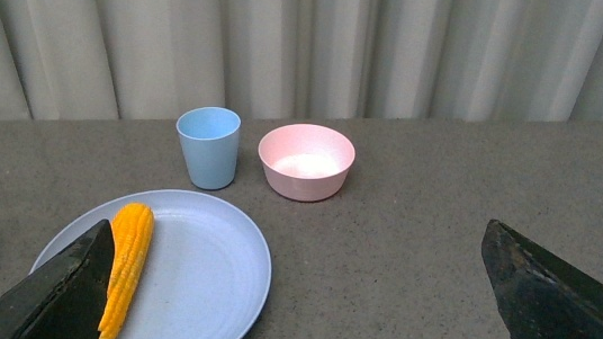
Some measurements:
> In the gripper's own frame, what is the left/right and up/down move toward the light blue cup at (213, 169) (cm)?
5.6cm left and 23.9cm down
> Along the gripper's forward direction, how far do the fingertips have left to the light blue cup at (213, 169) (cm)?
36.5cm
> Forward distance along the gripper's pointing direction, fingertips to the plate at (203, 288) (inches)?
8.5in
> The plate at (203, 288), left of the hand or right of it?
left
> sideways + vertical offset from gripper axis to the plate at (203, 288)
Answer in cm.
5.5cm left and 27.1cm down
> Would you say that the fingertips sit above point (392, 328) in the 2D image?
yes
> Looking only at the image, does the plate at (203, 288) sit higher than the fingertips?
no
